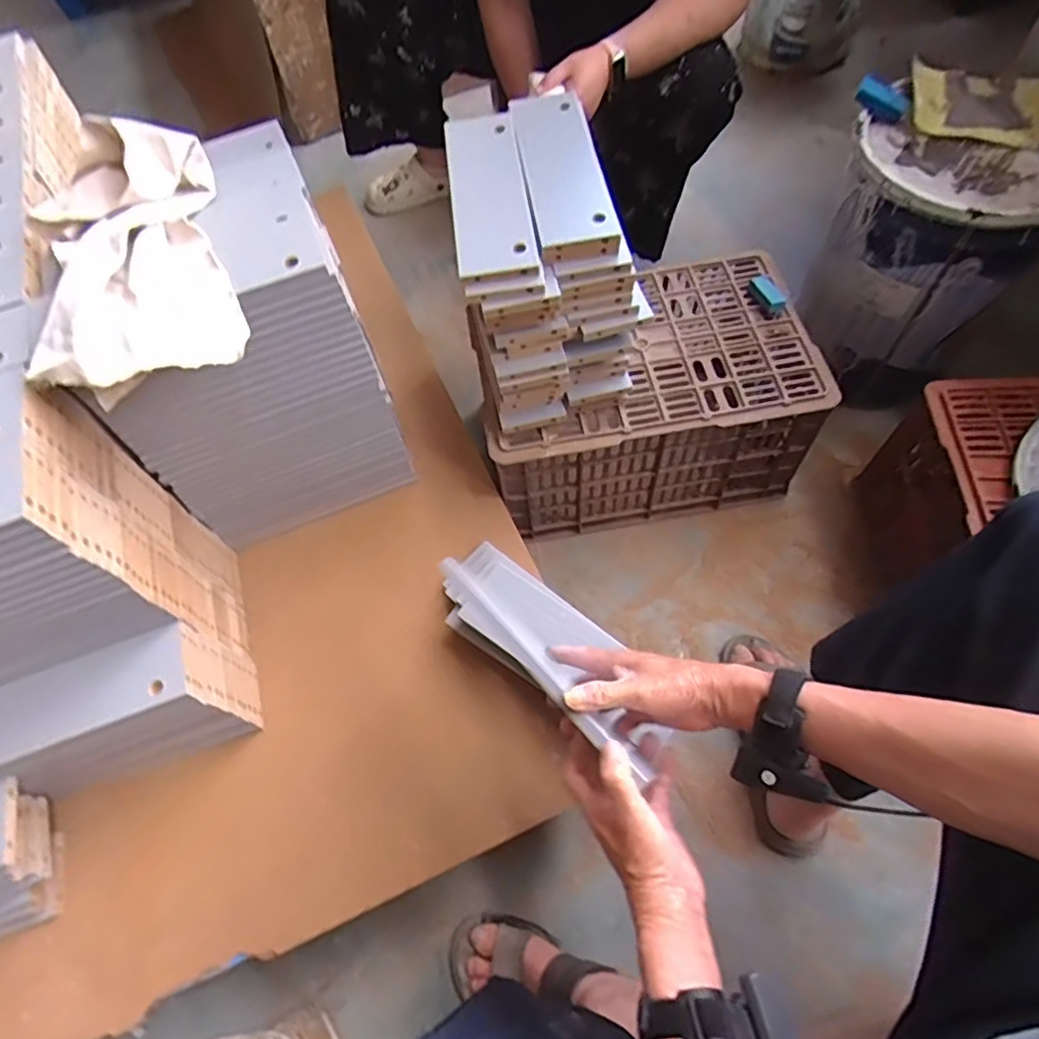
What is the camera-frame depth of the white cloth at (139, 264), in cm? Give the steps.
Edges: (108, 116), (108, 411)
Physical size parallel to the image plane: about 27.5 cm
Apparent size = 411 - 116 = 295 px
Focal length: about 630 px
Depth = focal length * physical size / apparent size = 630 * 27.5 / 295 = 58.7 cm
